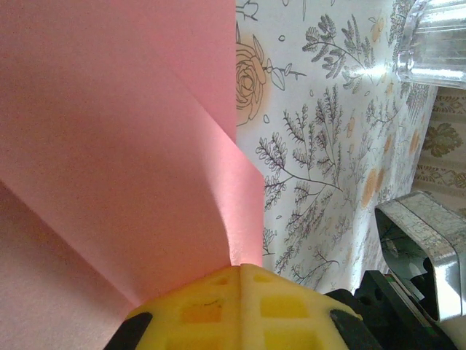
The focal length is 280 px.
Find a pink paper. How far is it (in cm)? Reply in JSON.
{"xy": [112, 152], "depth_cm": 5.9}
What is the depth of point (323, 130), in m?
0.15
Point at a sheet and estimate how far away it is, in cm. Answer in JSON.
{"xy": [332, 130], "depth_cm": 16.5}
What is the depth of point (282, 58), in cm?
10.8
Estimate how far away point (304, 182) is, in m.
0.15
